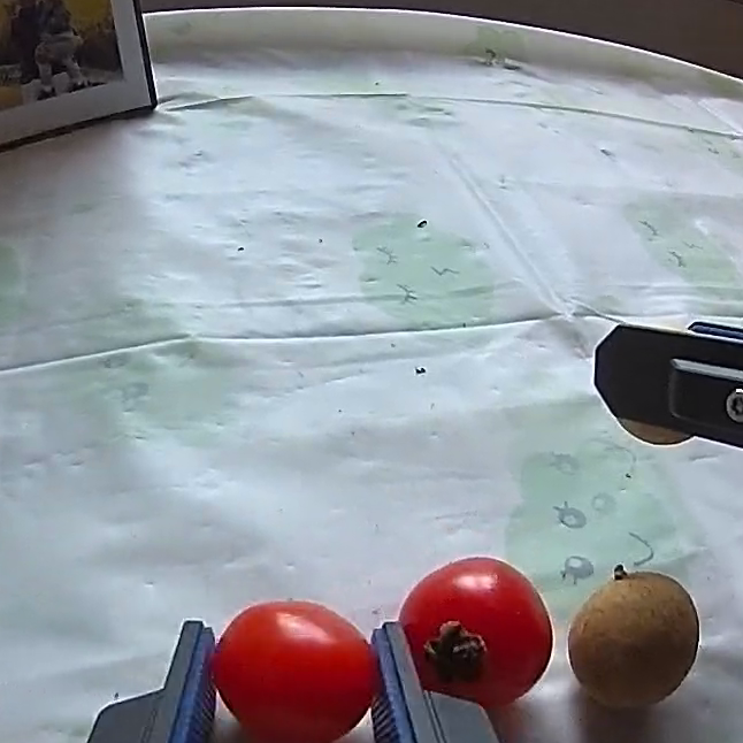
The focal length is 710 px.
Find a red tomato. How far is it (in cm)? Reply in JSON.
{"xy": [291, 667], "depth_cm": 10.9}
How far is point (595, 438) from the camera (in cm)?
17.3
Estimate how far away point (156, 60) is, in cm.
35.2
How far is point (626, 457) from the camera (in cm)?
17.0
